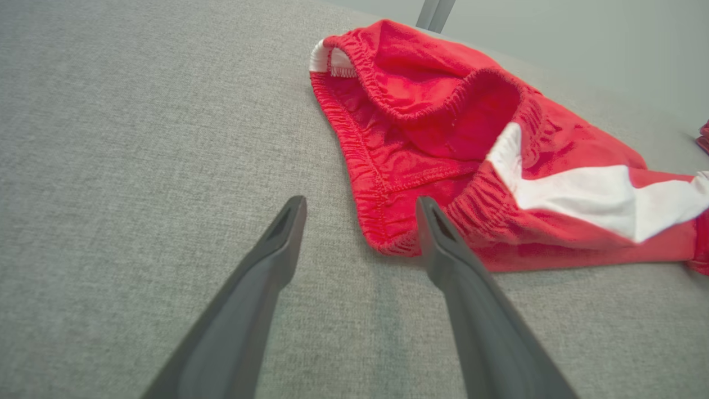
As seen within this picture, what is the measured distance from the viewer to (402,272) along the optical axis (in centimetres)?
12.8

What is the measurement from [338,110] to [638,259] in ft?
0.680

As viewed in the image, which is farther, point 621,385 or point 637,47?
point 637,47

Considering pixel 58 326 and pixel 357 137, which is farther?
pixel 357 137

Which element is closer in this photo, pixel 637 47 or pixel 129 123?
pixel 129 123

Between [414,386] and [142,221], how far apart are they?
12.7cm

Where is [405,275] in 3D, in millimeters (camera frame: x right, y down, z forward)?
(24, 35, 128)

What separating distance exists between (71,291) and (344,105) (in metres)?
0.157

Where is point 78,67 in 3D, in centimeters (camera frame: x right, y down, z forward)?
(-16.0, -7.7, 14.9)

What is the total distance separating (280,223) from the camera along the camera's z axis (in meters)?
0.092

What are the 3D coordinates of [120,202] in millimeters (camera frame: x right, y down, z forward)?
(-99, 2, 114)

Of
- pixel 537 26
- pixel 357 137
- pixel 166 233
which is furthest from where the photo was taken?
pixel 537 26

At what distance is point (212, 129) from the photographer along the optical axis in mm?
145

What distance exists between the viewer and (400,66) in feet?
0.580

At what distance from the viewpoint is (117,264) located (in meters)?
0.102

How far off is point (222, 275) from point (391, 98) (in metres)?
0.127

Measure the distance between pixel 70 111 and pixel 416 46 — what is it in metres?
0.195

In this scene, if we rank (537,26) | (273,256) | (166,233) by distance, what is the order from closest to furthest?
(273,256), (166,233), (537,26)

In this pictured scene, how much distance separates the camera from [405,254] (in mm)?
126

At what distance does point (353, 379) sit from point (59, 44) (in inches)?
9.91

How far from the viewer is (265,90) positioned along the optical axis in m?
0.173

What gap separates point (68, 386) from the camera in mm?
82

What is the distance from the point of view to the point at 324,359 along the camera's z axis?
0.343 feet
